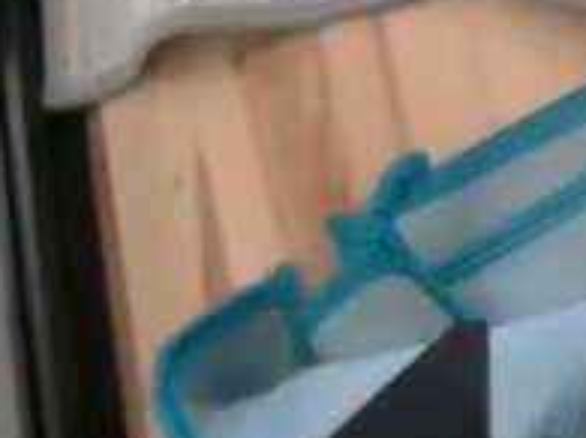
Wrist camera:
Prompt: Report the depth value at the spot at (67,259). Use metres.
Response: It's about 0.294 metres away.

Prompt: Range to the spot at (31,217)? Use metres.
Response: 0.296 metres, roughly.

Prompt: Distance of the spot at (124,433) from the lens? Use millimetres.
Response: Estimated at 278 millimetres.

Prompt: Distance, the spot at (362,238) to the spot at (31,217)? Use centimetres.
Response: Straight line: 12.3 centimetres.

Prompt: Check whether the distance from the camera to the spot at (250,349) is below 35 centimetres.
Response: Yes

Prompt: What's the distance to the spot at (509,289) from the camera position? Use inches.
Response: It's 7.4 inches away.

